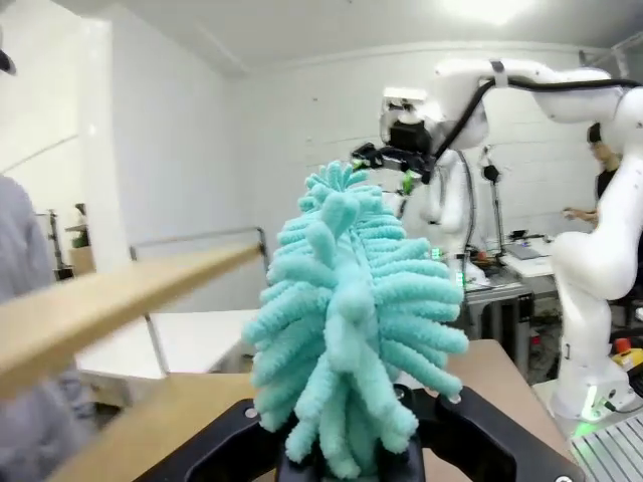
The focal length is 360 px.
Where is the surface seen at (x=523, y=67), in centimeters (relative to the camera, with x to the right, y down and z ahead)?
(37.1, -36.5, 55.3)

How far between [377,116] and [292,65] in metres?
0.912

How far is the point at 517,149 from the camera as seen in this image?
289.4 cm

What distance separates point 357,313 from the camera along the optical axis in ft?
0.275

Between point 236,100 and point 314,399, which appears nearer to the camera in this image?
point 314,399

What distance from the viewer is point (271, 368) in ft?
0.305

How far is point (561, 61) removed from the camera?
2710 mm

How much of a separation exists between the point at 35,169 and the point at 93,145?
2289 millimetres

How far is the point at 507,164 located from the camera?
2923 millimetres

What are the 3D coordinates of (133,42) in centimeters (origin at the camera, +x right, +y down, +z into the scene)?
(-116.0, -128.5, 165.9)

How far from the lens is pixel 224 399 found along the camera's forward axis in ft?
1.338

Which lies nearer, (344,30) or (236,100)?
(344,30)

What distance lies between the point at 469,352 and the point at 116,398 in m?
0.920

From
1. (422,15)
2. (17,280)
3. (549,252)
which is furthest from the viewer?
(422,15)

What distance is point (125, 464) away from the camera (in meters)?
0.283

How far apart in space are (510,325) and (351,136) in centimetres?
209.9

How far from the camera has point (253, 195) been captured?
3202 mm
